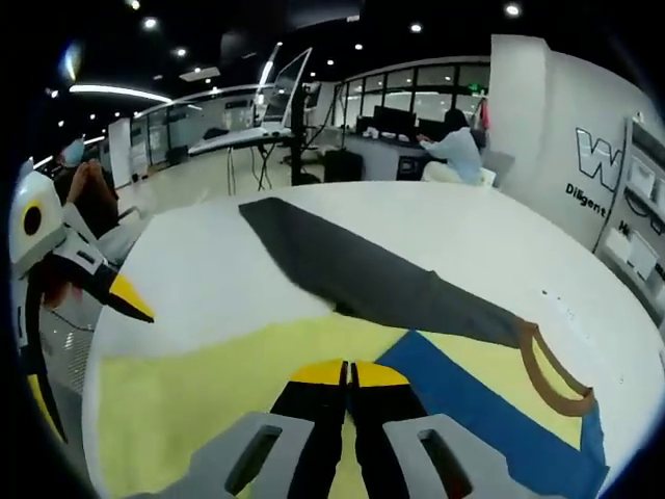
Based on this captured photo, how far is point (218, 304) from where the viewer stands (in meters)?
0.19

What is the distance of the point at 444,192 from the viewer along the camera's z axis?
54.8cm

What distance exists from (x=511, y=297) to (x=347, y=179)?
8.143ft

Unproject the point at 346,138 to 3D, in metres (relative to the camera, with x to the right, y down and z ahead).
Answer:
(0.021, -1.512, 2.434)

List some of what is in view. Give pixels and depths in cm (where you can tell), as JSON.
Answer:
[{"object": "brown collar", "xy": [551, 376]}, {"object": "person", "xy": [455, 146], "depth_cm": 153.5}, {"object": "blue panel", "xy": [467, 411], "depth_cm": 11.2}]

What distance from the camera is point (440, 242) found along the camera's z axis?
311mm

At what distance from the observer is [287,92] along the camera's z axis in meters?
0.44

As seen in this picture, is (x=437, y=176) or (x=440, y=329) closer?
(x=440, y=329)

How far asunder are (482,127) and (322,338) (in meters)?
2.60

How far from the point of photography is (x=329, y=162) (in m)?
2.51

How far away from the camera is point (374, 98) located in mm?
4254

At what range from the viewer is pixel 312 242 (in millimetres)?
283

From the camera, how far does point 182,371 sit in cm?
12.2

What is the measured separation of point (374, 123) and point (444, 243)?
2527mm

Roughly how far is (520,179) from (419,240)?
7.556 ft

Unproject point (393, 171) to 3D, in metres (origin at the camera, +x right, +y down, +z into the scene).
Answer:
(0.461, -0.854, 1.941)

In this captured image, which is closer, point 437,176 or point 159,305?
point 159,305

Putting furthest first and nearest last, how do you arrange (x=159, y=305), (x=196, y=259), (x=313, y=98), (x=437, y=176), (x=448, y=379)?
(x=313, y=98), (x=437, y=176), (x=196, y=259), (x=159, y=305), (x=448, y=379)
